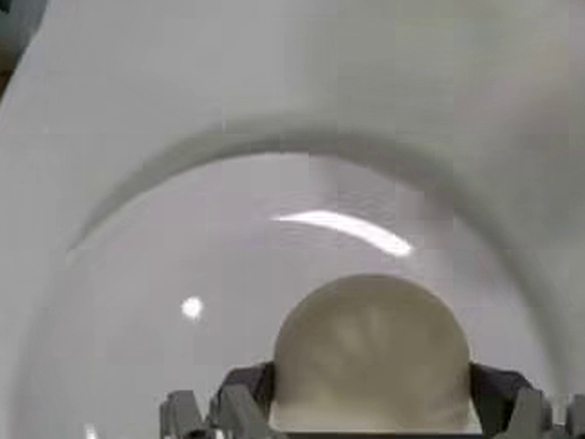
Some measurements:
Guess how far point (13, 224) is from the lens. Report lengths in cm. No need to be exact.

Looks like 37 centimetres.

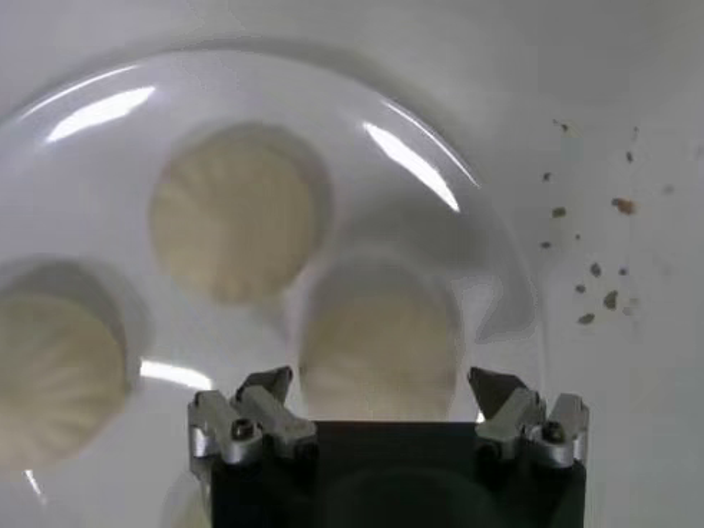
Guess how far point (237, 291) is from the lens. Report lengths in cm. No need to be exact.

Looks like 25 centimetres.

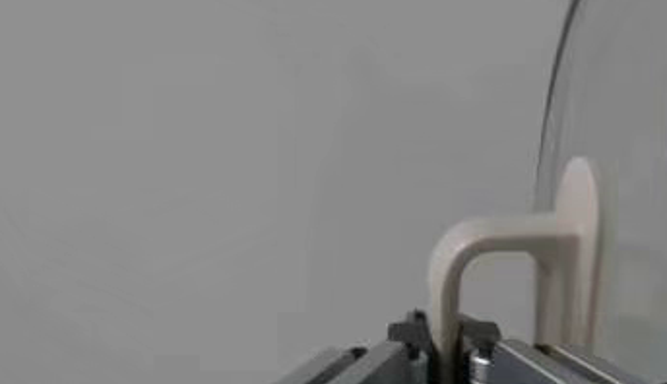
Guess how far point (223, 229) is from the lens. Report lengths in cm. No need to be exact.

Looks like 57 centimetres.

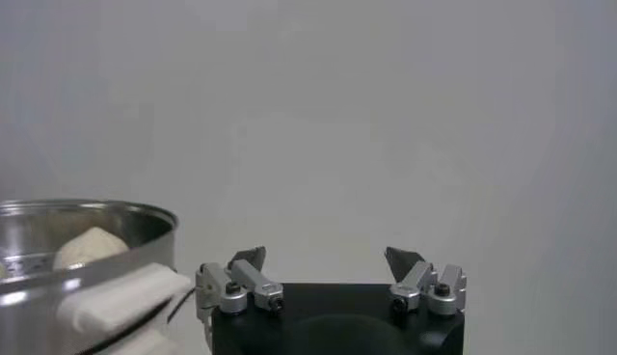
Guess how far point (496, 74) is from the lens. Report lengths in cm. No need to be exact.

Looks like 44 centimetres.

